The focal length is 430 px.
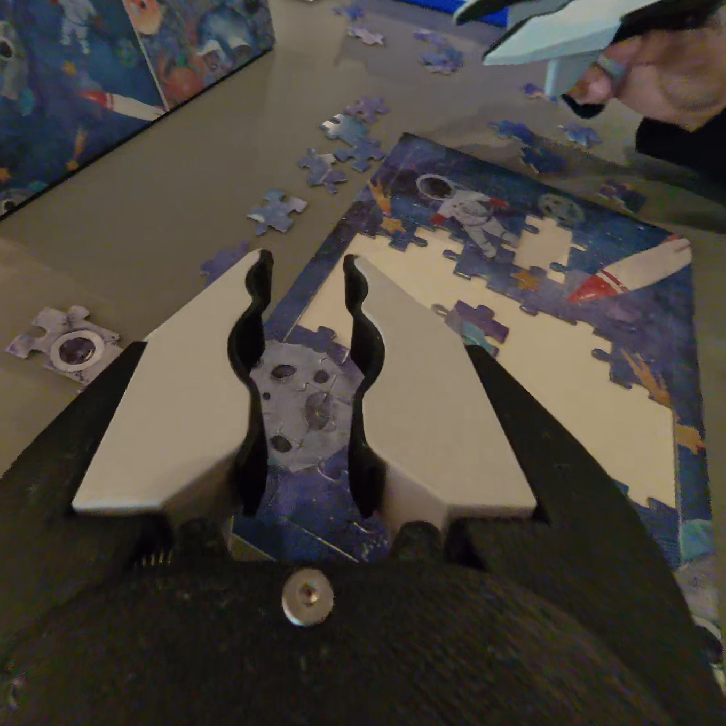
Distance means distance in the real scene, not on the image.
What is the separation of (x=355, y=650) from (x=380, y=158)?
0.310 m

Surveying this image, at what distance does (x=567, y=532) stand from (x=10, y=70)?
0.299 m

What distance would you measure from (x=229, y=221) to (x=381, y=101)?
0.194 m

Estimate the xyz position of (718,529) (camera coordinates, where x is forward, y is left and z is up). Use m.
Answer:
(0.216, -0.149, -0.067)

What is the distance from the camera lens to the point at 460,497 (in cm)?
7.1

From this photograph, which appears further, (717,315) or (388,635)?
(717,315)

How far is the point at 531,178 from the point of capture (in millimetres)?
323

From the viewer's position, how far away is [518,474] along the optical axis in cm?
7.5

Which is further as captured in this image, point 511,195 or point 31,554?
point 511,195

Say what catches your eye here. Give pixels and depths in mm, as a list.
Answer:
- jigsaw puzzle (540,324): 253 mm
- picture box (24,41): 186 mm
- grey table (146,213): 233 mm

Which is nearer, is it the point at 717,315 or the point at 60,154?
the point at 60,154

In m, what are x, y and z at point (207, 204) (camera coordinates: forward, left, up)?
(0.246, 0.098, 0.100)

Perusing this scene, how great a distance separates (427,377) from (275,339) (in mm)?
135

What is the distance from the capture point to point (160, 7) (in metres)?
0.245

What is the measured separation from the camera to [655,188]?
0.347 metres

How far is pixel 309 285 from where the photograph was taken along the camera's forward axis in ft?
0.763

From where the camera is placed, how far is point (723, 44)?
0.825 feet

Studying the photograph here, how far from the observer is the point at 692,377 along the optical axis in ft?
0.841
